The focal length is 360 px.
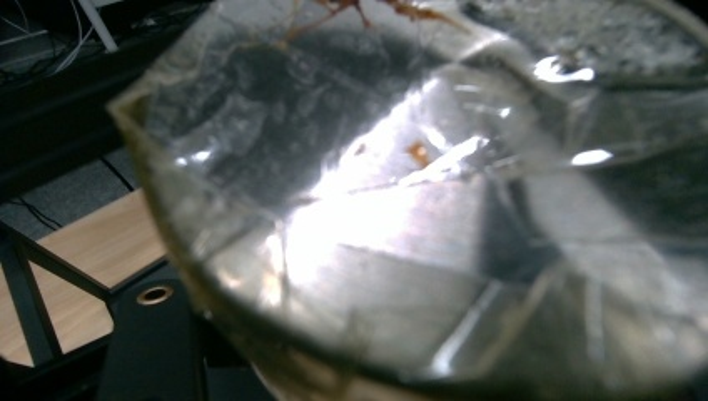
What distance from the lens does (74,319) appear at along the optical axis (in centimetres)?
35.8

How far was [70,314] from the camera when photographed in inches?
14.20

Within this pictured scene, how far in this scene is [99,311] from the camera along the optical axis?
363 millimetres
